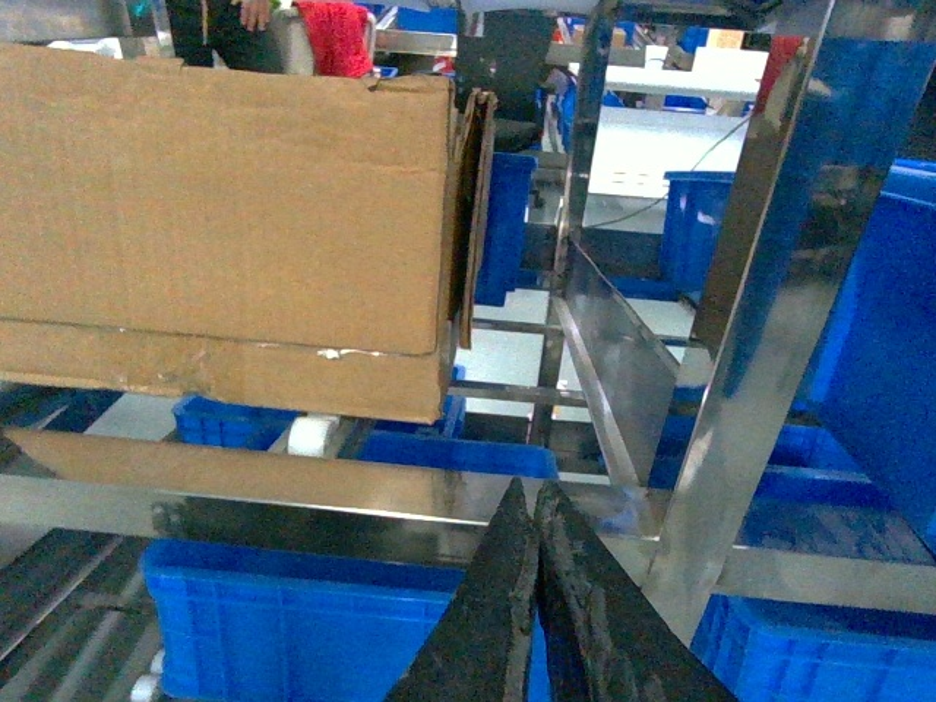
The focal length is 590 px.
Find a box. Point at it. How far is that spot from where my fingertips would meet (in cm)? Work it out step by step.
Where the fingertips would meet: at (531, 495), depth ≈ 10.1 cm
Box: at (223, 234), depth ≈ 32.7 cm
Forward = object depth - fingertip depth = 32.7 - 10.1 = 22.6 cm
Right of the fingertips ≈ -15.3 cm
Down from the fingertips ≈ -9.5 cm
Total distance = √(forward² + right² + down²) = √(22.6² + (-15.3)² + (-9.5)²) = 28.9 cm
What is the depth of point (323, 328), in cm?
34.4
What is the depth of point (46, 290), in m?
0.346
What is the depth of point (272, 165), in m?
0.313
